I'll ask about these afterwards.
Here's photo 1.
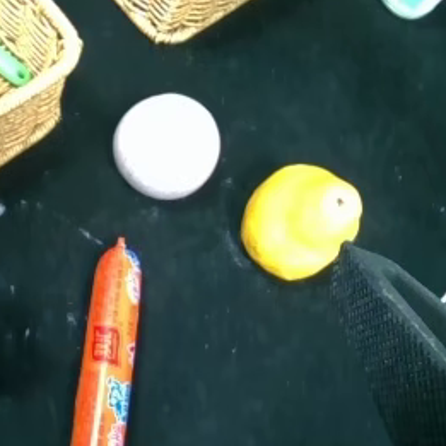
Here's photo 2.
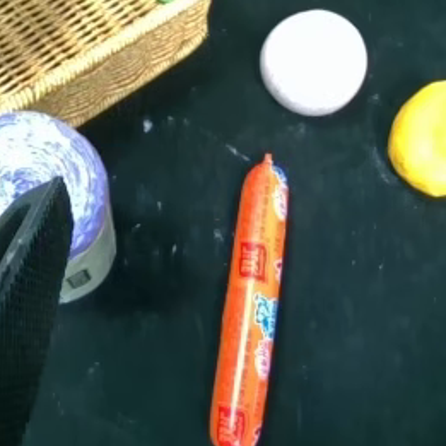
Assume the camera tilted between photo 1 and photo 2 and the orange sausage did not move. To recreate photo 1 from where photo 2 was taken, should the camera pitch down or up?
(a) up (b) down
a
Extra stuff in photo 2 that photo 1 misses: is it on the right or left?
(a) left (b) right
a
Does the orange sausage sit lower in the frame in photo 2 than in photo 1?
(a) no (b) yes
a
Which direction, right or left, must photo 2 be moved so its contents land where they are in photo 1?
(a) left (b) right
a
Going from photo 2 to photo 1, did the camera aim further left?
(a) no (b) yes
a
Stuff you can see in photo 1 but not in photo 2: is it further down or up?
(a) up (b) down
a
